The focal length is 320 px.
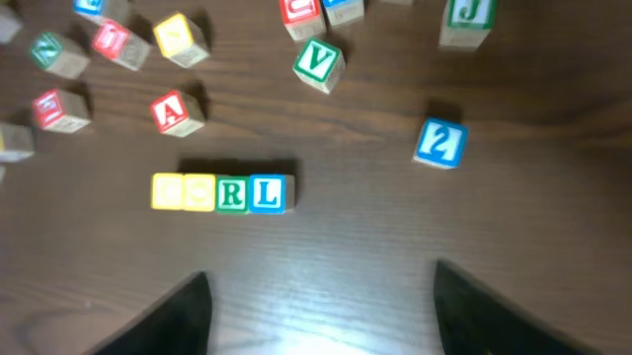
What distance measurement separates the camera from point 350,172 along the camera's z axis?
0.27 m

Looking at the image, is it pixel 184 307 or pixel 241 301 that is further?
pixel 241 301

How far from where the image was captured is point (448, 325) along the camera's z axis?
83 millimetres

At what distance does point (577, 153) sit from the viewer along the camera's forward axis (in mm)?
237

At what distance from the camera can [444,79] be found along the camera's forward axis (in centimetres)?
25.8

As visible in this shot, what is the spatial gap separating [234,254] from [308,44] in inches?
7.61

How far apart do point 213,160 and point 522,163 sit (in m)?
0.26

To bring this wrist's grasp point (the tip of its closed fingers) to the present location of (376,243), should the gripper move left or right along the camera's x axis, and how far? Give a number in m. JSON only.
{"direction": "right", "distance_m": 0.053}

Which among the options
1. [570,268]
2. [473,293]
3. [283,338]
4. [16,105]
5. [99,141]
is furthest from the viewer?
[16,105]

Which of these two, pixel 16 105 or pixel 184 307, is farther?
pixel 16 105

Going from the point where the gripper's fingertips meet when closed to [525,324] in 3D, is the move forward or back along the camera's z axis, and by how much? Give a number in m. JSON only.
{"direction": "back", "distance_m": 0.036}

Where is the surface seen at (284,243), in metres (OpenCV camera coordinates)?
(-0.025, 0.059, 0.284)

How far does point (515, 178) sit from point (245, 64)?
9.77 inches

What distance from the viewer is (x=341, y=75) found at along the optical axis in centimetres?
27.5

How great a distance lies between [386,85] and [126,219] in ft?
0.92

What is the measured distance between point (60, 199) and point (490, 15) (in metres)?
0.43

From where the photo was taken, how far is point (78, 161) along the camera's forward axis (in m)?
0.33

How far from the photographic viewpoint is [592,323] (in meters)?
0.23

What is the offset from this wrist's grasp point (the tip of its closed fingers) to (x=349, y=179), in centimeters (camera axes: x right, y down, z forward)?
(3.1, -3.1, 17.8)

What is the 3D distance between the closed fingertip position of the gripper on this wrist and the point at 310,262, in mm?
188

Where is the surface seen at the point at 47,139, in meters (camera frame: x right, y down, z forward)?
(-0.286, -0.039, 0.342)

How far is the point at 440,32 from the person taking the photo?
25.9 centimetres

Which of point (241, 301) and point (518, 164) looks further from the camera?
point (241, 301)

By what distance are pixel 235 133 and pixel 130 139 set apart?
0.11 m

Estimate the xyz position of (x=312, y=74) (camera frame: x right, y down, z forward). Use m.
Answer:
(0.000, -0.079, 0.251)

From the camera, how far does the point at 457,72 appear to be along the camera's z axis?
256 millimetres

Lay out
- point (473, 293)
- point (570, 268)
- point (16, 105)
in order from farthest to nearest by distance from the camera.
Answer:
point (16, 105), point (570, 268), point (473, 293)
